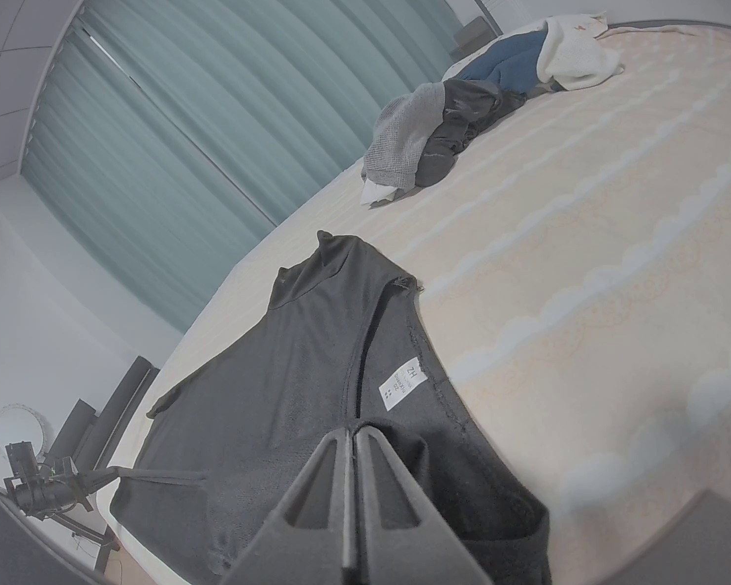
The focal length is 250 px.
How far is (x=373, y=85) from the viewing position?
47.67 inches

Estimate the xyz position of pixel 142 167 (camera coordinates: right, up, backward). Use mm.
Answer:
(-1564, 911, -1307)

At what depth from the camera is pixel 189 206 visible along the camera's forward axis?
60.94 inches

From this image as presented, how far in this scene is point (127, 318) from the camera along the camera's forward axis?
1.77 meters

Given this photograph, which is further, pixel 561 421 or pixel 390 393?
pixel 390 393

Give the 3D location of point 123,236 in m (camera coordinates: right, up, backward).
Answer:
(-2.025, 0.486, -1.577)

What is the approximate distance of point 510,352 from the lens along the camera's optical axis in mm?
118

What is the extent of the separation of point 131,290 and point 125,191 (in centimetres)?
100.1

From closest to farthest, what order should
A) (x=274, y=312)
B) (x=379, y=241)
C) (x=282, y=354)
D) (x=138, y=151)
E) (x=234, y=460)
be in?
1. (x=234, y=460)
2. (x=282, y=354)
3. (x=379, y=241)
4. (x=274, y=312)
5. (x=138, y=151)

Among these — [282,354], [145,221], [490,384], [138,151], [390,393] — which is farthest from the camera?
[145,221]

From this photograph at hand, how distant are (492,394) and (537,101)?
0.47 metres

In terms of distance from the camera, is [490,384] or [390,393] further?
[390,393]

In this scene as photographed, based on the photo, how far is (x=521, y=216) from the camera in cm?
17.9

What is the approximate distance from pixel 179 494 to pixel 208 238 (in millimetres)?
1947

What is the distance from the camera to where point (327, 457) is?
0.230ft

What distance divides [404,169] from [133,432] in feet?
3.17

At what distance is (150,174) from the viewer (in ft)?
4.45

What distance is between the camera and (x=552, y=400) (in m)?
0.09

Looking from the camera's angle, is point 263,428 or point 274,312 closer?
point 263,428

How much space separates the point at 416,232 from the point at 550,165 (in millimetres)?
150

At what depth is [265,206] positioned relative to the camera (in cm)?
159.9

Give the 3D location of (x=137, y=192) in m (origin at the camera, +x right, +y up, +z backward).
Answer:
(-1.697, 0.769, -1.407)

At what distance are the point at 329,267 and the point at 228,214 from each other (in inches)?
65.32
